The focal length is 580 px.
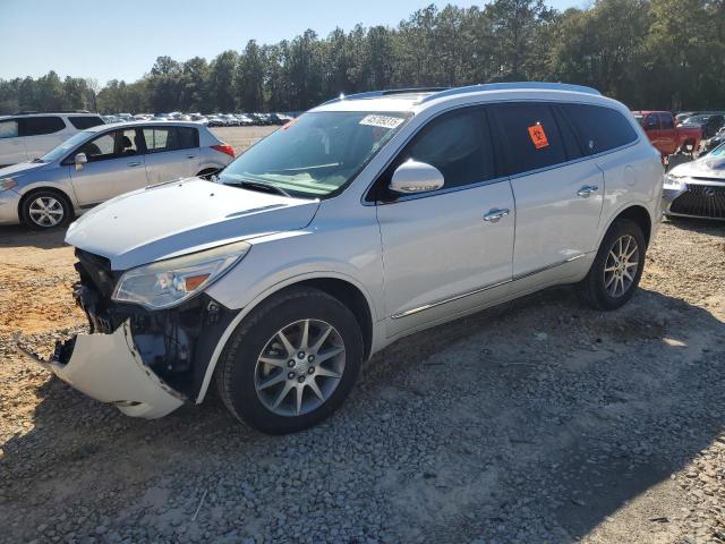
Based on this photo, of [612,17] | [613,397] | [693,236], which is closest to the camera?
[613,397]

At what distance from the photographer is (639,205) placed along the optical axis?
504cm

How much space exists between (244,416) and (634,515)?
6.35 ft

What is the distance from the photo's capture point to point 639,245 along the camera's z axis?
518cm

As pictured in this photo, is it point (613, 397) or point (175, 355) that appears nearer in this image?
point (175, 355)

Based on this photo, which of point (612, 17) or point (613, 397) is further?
point (612, 17)

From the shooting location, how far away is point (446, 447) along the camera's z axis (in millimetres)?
3191

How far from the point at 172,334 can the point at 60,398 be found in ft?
4.28

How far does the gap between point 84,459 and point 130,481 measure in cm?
36

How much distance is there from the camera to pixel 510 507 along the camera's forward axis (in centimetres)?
273

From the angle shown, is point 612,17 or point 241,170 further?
point 612,17

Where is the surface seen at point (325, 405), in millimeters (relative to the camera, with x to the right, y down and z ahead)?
(-210, 759, 3334)

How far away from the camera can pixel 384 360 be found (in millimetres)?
4230

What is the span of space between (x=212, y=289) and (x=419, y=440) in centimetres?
141

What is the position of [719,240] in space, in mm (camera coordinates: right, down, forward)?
(4720, -411, 7723)

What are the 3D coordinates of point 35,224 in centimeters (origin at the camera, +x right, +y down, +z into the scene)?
(-506, -73, 905)

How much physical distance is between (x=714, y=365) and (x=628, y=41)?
74.8 metres

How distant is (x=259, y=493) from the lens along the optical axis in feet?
9.27

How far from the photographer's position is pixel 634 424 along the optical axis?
340 centimetres

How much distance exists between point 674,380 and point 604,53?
75.1 meters

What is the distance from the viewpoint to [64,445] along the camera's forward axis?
3.21 m

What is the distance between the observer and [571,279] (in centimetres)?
477

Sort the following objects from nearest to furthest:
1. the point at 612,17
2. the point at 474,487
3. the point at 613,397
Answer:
1. the point at 474,487
2. the point at 613,397
3. the point at 612,17
